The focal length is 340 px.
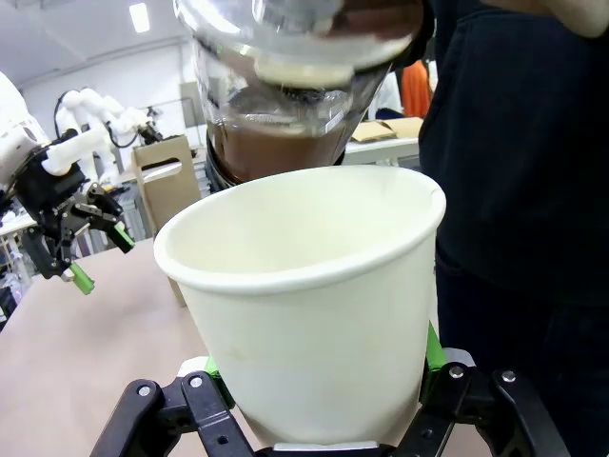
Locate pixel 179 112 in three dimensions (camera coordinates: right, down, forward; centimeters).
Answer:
(-222.8, -218.2, 561.8)

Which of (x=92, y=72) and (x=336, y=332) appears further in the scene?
(x=92, y=72)

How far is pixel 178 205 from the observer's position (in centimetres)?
50.1

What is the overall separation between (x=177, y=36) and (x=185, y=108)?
4.330 feet

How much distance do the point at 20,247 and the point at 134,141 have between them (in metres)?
1.02

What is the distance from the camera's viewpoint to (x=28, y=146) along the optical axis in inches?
11.26

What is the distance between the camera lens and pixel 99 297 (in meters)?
0.52

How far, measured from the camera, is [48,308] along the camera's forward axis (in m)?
0.50

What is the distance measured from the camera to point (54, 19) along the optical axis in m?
2.30

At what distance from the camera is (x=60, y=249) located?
32.3 cm

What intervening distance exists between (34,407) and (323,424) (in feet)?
1.33

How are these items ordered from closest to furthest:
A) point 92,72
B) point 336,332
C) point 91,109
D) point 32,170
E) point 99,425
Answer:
point 336,332, point 99,425, point 32,170, point 91,109, point 92,72

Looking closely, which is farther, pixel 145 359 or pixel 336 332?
pixel 145 359

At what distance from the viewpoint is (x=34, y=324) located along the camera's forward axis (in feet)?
1.49

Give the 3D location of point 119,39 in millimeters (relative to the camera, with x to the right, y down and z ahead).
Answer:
(-2832, -2995, 4147)

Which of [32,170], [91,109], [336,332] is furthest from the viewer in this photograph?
[91,109]

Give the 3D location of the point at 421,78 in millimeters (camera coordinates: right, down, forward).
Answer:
(1561, -2116, 4161)

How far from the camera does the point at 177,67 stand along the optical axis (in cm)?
537.1

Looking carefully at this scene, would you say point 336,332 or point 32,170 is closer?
point 336,332

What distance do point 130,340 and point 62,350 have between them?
11.9cm

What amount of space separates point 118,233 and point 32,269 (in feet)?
6.82

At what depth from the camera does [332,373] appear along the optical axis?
7.8 cm

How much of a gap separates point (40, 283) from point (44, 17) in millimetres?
3261
